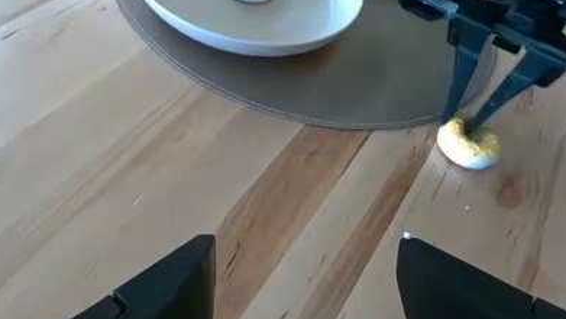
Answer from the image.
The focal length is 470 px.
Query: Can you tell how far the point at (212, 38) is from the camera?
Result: 34.0 centimeters
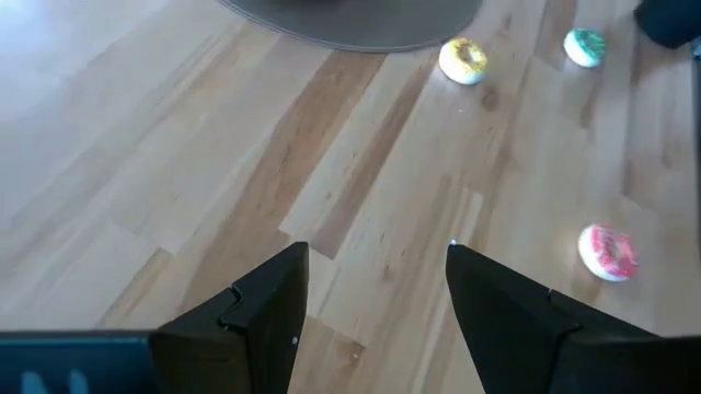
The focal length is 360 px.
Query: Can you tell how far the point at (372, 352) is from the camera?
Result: 23.2 centimeters
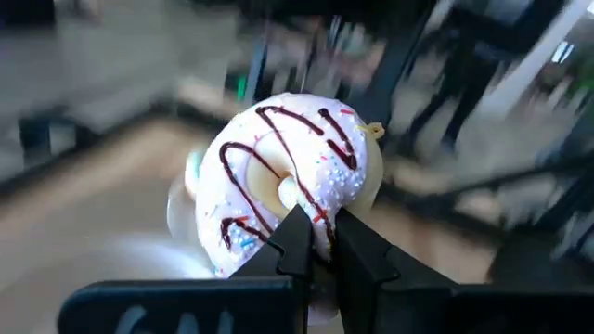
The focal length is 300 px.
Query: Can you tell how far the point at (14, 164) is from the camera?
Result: 38.2 centimeters
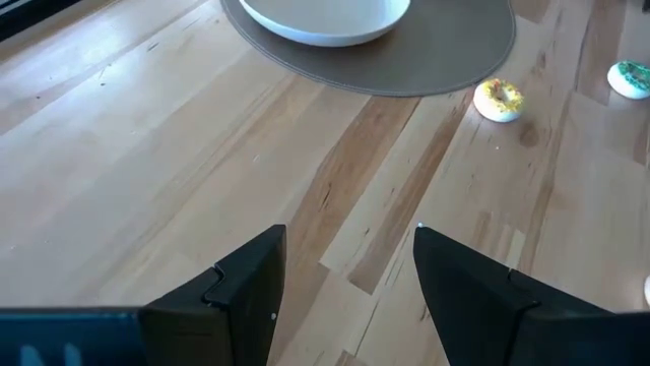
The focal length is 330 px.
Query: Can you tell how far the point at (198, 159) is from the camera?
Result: 27.4 centimeters
